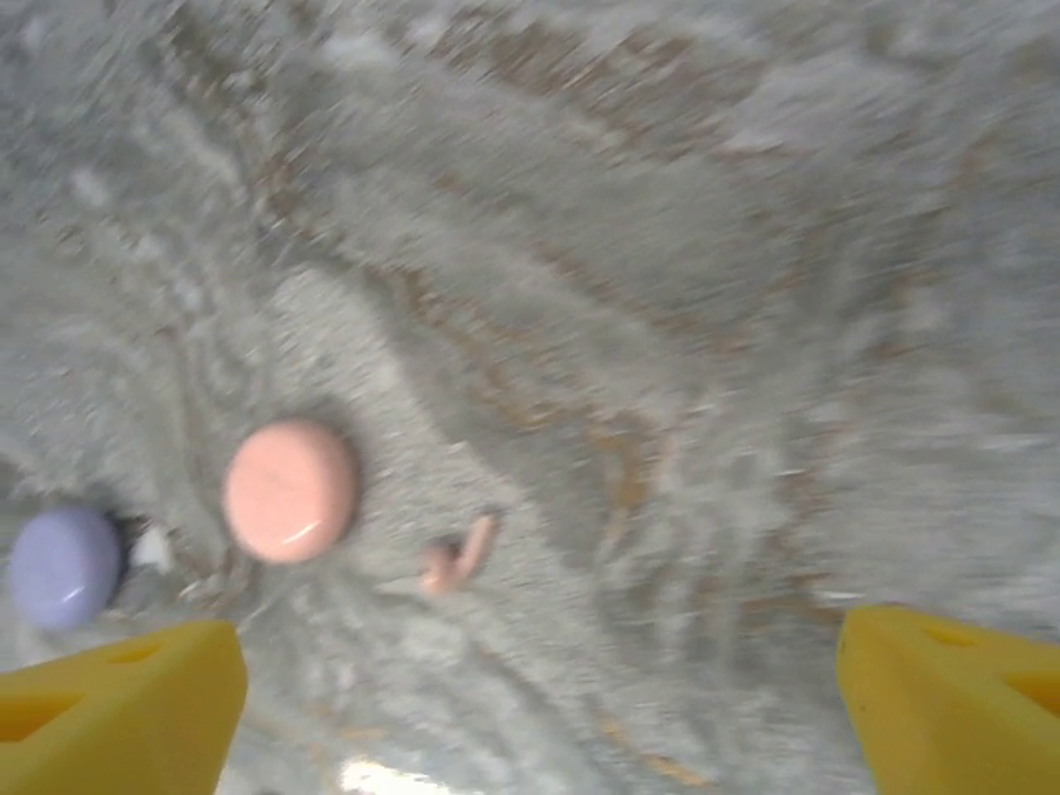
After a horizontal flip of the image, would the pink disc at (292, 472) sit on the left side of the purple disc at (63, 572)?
yes
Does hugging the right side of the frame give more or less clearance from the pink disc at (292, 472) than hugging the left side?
more
